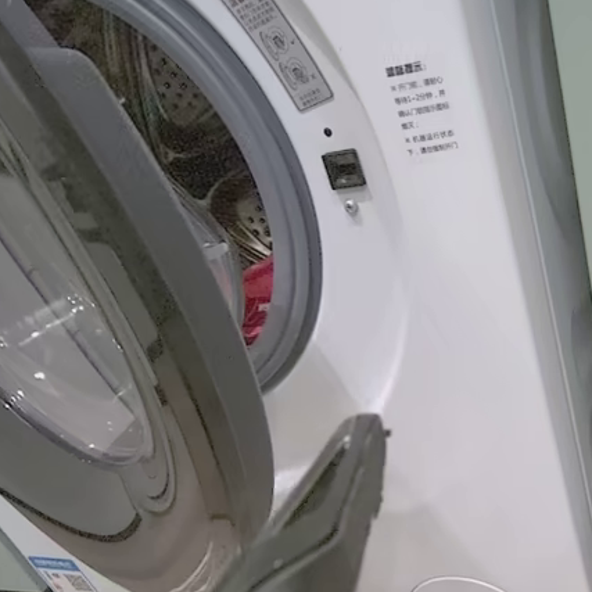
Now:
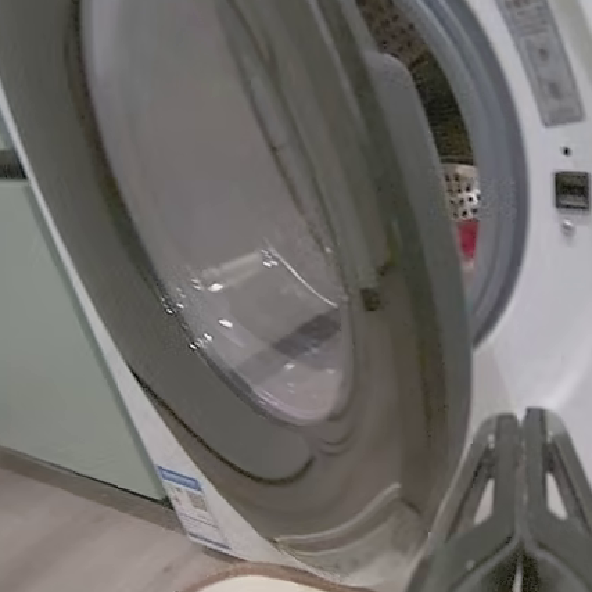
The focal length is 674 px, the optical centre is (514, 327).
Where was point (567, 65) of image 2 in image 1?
[303, 48]
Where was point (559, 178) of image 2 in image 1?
[328, 160]
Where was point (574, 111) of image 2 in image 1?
[323, 91]
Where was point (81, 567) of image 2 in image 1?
out of view
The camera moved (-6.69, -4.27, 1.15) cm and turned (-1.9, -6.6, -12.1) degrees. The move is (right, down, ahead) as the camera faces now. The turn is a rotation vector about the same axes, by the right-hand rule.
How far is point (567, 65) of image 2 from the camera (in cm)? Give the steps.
Match in image 1: (303, 48)
Lens distortion: small
With the camera's turn undone = (303, 48) rotated by (1.9, 6.6, 12.1) degrees = (447, -1)
Parallax in x = 447 - 567 = -120 px
Pixels from centre = 447 - 514 = -67 px
Depth = (focal length * move right - pixels from centre * move ahead) / parallax = (674 * (-6.69) - (-67) * 1.15) / (-120) = (-4509.06 - (-77.05)) / (-120) = -4432.01 / (-120) = 36.9 cm
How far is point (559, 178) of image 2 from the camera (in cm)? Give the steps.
Match in image 1: (328, 160)
Lens distortion: small
With the camera's turn undone = (328, 160) rotated by (1.9, 6.6, 12.1) degrees = (448, 113)
Parallax in x = 448 - 559 = -111 px
Pixels from centre = 448 - 514 = -66 px
Depth = (focal length * move right - pixels from centre * move ahead) / parallax = (674 * (-6.69) - (-66) * 1.15) / (-111) = (-4509.06 - (-75.9)) / (-111) = -4433.16 / (-111) = 39.9 cm
